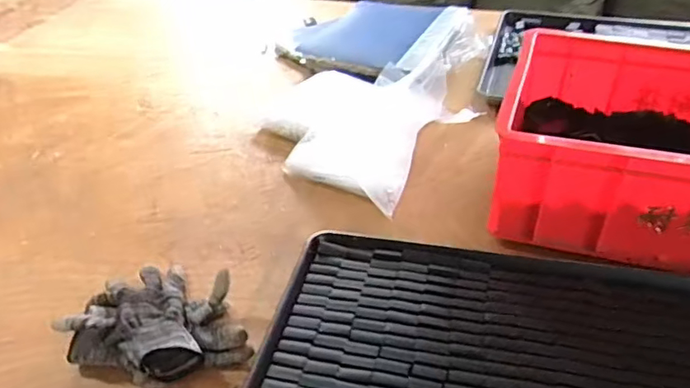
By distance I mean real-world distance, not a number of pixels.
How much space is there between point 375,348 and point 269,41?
0.821 m

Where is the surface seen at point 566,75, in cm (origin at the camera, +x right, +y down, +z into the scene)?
(32.2, -17.0, 79.6)

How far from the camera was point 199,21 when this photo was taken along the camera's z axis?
132.8 cm

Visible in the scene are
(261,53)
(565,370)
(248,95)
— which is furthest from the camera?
(261,53)

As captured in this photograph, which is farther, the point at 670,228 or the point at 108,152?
the point at 108,152

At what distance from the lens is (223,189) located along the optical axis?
77.4 cm

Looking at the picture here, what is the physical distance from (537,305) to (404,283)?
0.466 feet

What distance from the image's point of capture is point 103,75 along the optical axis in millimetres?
1113

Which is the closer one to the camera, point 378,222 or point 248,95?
point 378,222

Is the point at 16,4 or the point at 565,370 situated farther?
the point at 16,4

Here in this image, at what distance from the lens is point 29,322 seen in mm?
602

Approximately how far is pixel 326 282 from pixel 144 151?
41.7cm

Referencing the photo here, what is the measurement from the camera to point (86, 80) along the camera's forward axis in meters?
1.092

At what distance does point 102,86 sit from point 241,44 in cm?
28.5

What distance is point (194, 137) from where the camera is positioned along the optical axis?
0.899m

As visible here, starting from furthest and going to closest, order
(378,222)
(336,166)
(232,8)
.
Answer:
(232,8), (336,166), (378,222)

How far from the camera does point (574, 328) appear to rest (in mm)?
535

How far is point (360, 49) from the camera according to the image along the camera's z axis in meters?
1.081

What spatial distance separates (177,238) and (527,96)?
0.523 m

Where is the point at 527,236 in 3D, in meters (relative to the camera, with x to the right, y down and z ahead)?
(0.217, 0.051, 0.642)

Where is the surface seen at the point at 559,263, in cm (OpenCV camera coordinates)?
(24.4, 7.9, 61.0)

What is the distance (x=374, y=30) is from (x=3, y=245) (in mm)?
741

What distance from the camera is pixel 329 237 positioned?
65.4 centimetres
